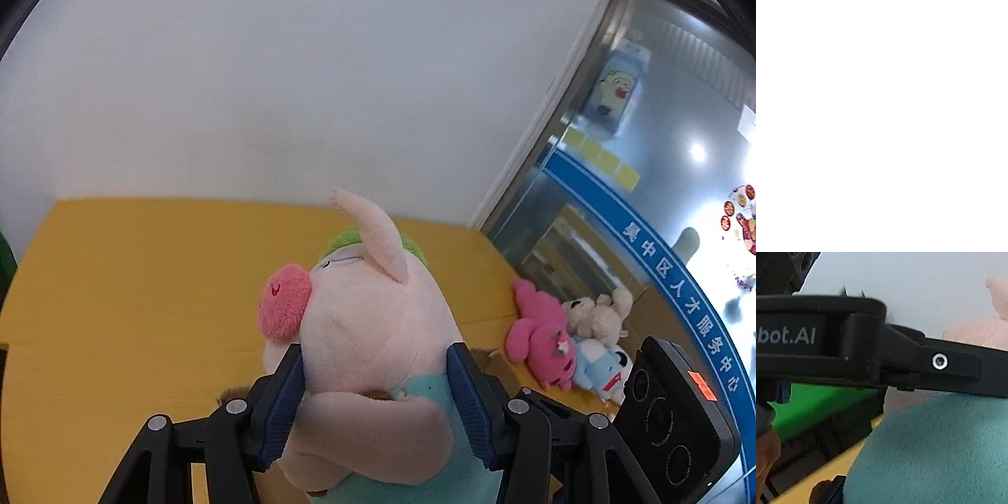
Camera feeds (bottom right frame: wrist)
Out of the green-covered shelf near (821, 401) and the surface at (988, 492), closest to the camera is the surface at (988, 492).
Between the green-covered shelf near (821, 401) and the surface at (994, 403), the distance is 977 millimetres.
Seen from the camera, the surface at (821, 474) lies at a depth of 590 millimetres.
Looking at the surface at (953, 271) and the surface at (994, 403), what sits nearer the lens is the surface at (994, 403).
